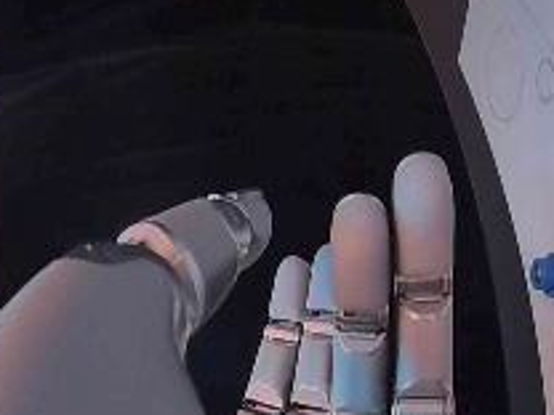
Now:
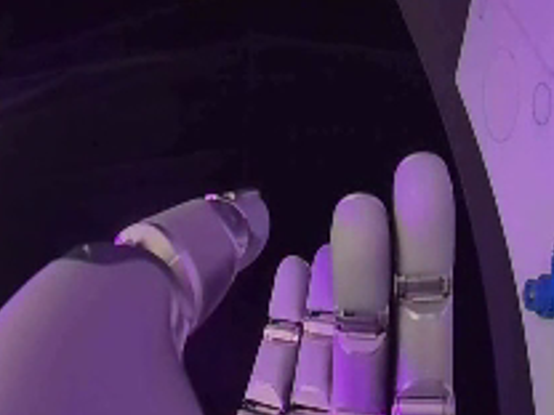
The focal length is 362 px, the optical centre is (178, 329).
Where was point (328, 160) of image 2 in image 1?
[332, 147]
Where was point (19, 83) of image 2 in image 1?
[20, 80]
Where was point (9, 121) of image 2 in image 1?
[10, 117]
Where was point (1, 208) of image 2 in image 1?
[4, 205]
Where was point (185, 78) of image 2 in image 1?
[185, 69]
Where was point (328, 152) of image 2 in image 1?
[332, 139]
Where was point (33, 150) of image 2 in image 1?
[35, 146]
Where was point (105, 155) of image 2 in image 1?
[107, 149]
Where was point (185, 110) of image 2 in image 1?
[186, 101]
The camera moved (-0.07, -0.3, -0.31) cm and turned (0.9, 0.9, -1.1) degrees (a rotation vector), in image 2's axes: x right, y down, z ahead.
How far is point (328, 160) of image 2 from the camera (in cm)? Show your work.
Match in image 1: (332, 147)
Lens distortion: too large to triangulate
Estimated depth ~ 78.0 cm
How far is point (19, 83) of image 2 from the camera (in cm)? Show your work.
Match in image 1: (20, 80)
Lens distortion: too large to triangulate
Estimated depth ~ 133.6 cm
